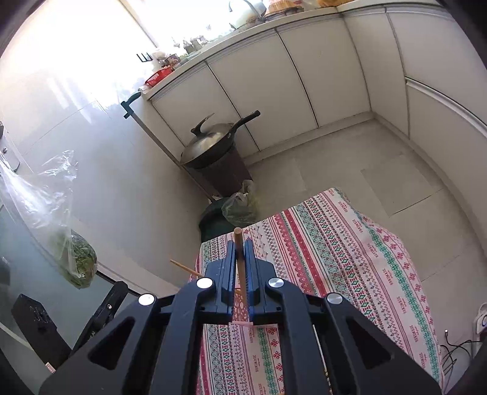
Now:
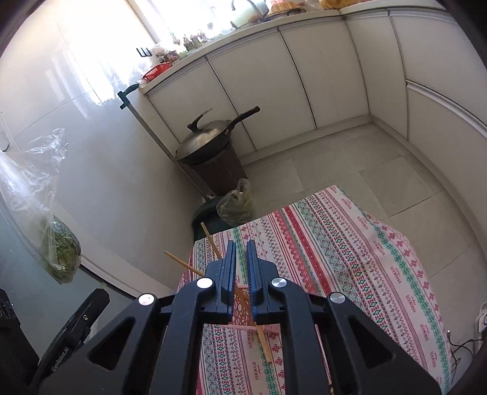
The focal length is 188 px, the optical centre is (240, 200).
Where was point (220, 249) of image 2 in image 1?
[225, 251]
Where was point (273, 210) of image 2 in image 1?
[274, 212]
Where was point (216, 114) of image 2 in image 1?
[219, 117]
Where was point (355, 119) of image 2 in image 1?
[357, 117]
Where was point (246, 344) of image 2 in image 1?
[248, 338]
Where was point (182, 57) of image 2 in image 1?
[183, 61]
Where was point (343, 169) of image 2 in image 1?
[345, 168]
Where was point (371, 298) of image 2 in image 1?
[363, 298]
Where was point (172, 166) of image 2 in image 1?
[178, 170]
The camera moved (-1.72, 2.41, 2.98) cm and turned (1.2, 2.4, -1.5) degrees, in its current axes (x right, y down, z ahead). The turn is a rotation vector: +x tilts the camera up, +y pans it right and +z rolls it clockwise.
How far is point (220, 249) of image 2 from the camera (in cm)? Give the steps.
In image 1: (225, 251)
Lens distortion: small
Corrected for the turn = (225, 251) rotated by (-1.2, -2.4, 1.5) degrees = (216, 255)
Parallax in y = 255 - 249 = 6 px, too small to triangulate
Estimated depth ~ 49.3 cm
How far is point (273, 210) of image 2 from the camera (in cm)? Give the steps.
In image 1: (274, 212)
Lens distortion: small
Corrected for the turn = (274, 212) rotated by (-1.2, -2.4, 1.5) degrees = (266, 217)
Parallax in x = 266 - 273 = -7 px, too small to triangulate
Estimated depth ~ 88.2 cm
